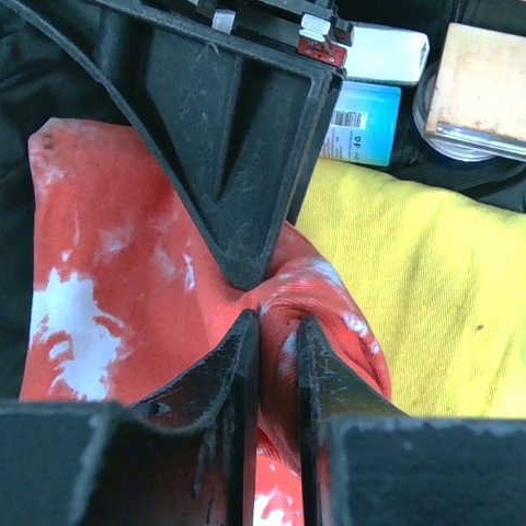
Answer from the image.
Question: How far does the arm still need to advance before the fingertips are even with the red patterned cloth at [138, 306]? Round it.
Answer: 7 cm ahead.

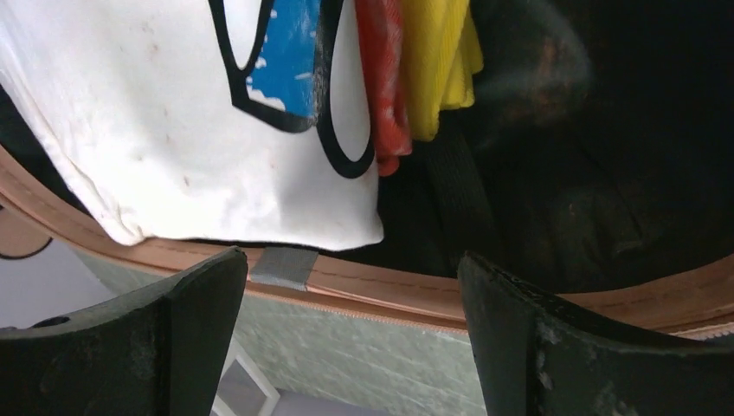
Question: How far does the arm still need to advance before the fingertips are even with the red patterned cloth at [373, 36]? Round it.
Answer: 4 cm ahead.

